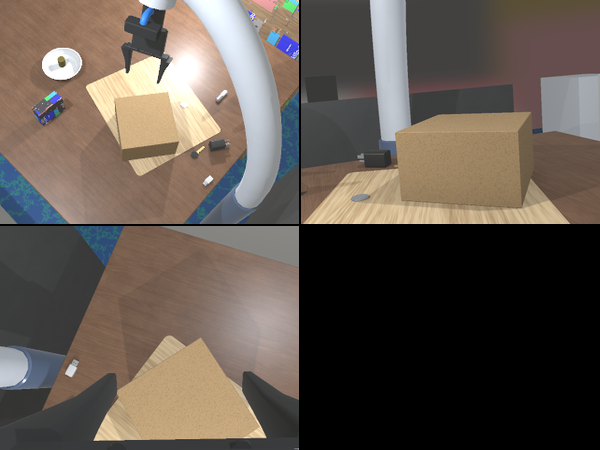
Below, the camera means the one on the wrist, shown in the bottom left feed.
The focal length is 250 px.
the plug side-to-side offset from the jaws ... left by 0.22 meters
tool tip to the plug along axis ... 0.37 meters
